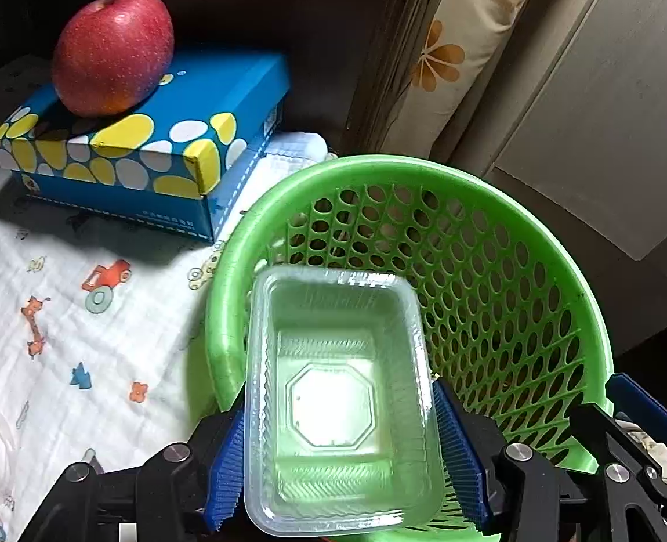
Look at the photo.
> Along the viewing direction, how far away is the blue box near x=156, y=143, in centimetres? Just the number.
17.4
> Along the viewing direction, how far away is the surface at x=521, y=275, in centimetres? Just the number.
27.7
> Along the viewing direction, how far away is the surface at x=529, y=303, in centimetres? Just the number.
27.3
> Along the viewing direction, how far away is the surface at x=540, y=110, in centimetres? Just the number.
41.3
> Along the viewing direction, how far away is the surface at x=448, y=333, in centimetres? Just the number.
36.4
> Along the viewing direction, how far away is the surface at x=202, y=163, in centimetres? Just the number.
18.1
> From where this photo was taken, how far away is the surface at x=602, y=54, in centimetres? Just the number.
30.3
